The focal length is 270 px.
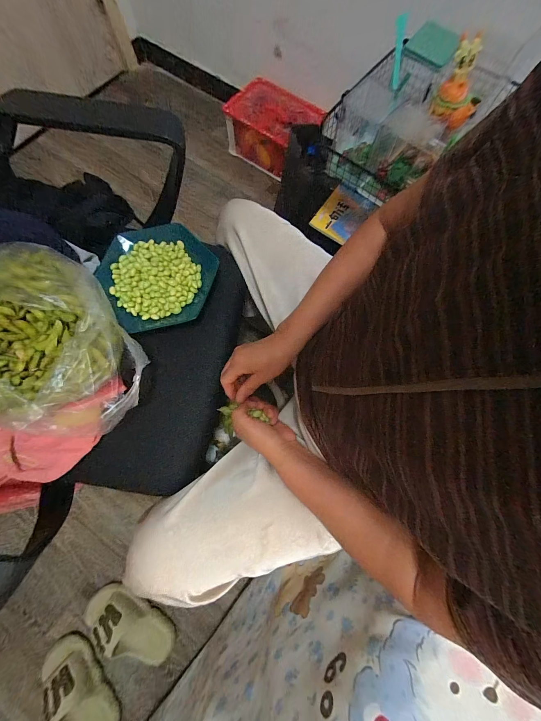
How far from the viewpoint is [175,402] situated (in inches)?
20.57

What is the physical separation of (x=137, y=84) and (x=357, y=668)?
188.0 cm

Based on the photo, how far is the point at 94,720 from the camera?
620mm

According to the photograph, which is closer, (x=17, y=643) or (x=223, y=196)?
(x=17, y=643)

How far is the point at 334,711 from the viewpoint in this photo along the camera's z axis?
0.331m

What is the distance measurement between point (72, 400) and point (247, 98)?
1.250m

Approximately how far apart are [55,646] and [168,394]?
0.746 meters

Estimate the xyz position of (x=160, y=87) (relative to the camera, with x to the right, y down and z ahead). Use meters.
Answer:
(-0.470, -1.169, 1.157)

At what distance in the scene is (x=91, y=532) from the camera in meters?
0.749

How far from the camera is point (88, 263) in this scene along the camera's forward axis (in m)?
0.471

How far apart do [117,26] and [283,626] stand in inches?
73.57

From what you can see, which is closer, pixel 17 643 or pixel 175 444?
pixel 175 444

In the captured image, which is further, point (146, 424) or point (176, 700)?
point (176, 700)

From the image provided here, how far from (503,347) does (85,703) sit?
1.085 metres

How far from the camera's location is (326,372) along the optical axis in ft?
1.112

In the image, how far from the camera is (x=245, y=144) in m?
1.012

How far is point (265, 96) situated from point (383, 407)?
48.97 inches

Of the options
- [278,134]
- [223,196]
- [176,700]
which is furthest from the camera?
[223,196]

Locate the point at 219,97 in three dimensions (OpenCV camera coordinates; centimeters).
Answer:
(-21.4, -110.4, 113.7)

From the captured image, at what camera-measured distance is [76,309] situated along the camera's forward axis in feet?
1.309

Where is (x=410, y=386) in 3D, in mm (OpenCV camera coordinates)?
(111, 20, 214)

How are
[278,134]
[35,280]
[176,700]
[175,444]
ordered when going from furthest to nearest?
[278,134], [176,700], [175,444], [35,280]

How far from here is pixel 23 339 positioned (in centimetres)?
40.6
